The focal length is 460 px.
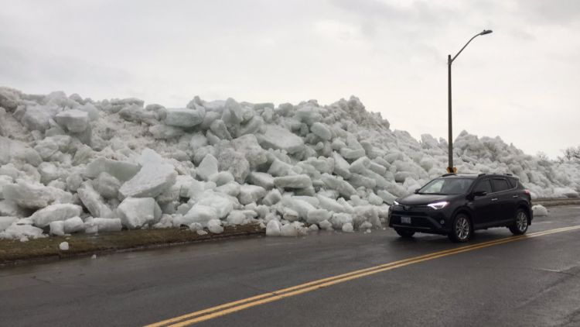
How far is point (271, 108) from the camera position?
76.0 ft

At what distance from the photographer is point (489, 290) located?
263 inches

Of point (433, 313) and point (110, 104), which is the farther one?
point (110, 104)

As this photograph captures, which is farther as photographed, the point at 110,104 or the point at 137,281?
the point at 110,104

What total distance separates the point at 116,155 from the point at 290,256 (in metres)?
9.34

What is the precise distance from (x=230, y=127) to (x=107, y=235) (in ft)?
31.5

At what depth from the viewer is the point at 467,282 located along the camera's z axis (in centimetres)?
716

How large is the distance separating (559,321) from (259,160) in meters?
13.8

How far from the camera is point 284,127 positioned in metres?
22.4

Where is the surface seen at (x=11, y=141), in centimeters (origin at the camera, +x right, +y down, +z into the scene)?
(-945, -75, 1562)

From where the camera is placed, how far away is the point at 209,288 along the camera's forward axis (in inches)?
266

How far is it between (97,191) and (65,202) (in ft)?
3.07

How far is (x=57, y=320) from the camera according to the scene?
5.36 meters

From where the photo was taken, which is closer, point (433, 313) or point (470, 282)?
point (433, 313)

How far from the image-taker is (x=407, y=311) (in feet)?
18.3

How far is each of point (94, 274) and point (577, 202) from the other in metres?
31.0

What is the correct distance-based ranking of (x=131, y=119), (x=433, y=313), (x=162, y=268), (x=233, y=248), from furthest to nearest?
(x=131, y=119) → (x=233, y=248) → (x=162, y=268) → (x=433, y=313)

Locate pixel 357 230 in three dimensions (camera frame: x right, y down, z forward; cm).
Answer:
(216, 214, 1473)

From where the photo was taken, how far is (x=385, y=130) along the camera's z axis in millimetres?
32250

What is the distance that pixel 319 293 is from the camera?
637 cm

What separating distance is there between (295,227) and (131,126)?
32.5 feet

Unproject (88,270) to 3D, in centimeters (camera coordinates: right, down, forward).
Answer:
(-367, 195, 840)

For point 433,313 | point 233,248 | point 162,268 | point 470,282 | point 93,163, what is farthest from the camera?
point 93,163
